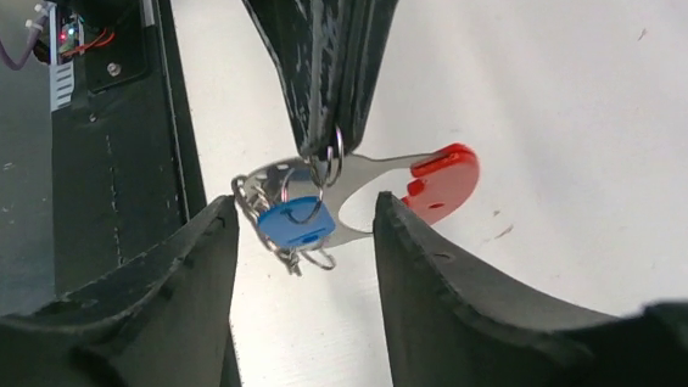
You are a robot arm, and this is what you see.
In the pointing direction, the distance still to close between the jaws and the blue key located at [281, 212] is 0.8 cm.
